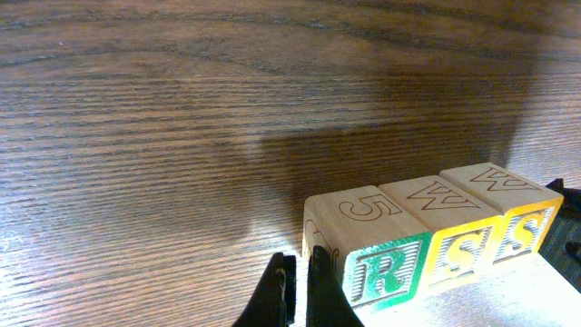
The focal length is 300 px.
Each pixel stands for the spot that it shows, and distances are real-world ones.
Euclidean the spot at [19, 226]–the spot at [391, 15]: 4.8 inches
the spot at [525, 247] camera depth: 4.5 inches
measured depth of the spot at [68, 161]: 3.0 inches
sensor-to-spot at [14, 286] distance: 3.4 inches
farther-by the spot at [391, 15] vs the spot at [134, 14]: 0.8 inches
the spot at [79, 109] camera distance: 2.9 inches
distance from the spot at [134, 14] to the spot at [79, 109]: 1.1 inches
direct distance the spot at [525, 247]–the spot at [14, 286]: 6.9 inches
